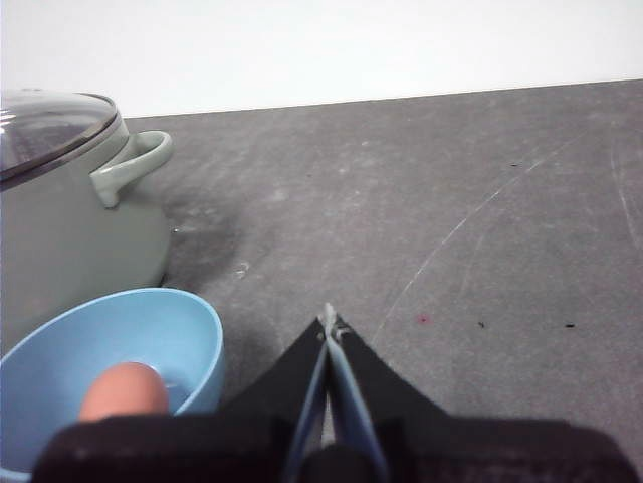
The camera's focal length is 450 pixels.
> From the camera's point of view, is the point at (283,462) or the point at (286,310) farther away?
the point at (286,310)
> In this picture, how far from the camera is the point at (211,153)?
~627 mm
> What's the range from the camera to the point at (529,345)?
~278 mm
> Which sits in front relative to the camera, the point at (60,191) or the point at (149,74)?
the point at (60,191)
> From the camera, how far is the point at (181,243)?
~435 mm
